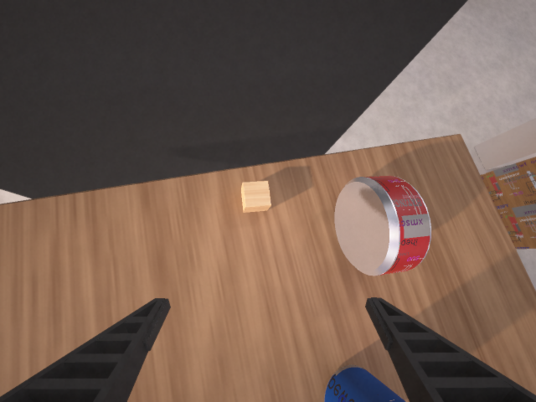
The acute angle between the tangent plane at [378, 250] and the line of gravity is 0°.
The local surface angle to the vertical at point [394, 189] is 61°.
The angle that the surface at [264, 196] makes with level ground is 0°.
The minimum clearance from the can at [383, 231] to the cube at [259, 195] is 70 mm.
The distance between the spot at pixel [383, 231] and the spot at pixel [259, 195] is 105 mm.
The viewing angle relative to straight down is 18°.
